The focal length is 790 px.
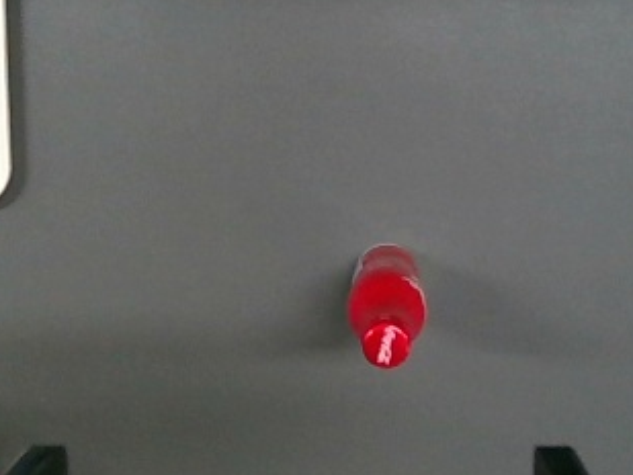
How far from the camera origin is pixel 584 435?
0.643 meters

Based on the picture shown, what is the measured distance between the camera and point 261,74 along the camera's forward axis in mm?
613

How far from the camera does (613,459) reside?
644 mm

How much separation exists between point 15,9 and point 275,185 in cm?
24.8

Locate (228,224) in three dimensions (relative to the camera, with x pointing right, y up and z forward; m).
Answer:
(-0.070, 0.011, 0.635)

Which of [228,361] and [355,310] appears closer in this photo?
[355,310]

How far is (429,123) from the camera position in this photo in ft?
2.000

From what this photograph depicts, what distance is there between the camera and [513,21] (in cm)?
59.2

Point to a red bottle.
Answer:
(388, 310)

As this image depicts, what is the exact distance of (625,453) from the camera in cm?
64.3

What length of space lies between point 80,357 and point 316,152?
0.849ft

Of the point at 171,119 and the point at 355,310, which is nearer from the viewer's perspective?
the point at 355,310

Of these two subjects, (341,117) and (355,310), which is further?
(341,117)

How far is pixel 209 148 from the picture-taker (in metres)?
0.626

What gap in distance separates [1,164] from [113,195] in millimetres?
94

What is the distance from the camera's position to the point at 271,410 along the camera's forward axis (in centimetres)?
65.9

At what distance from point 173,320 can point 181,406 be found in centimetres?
7.3

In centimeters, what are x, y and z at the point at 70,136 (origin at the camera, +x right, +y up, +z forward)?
(-19.6, 8.2, 63.3)
